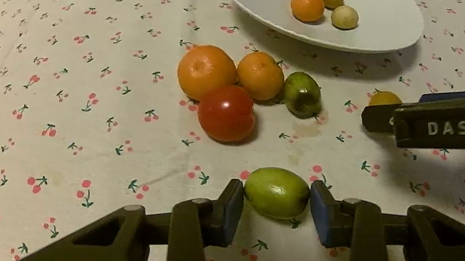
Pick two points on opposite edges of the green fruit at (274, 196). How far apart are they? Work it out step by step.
True span ~ 2.7 cm
Edges: (269, 218), (282, 168)
Span in pixels = sqrt((282 - 269)**2 + (218 - 168)**2) = 52 px
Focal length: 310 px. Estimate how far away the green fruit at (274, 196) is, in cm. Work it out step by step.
Distance from the camera = focal length * true span / span in pixels = 310 * 2.7 / 52 = 16.1 cm
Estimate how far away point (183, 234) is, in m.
0.079
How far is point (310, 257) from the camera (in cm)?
16.4
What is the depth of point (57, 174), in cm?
16.9
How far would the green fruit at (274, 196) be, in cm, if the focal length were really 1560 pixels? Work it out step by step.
Distance from the camera = focal length * true span / span in pixels = 1560 * 2.7 / 52 = 81.0 cm
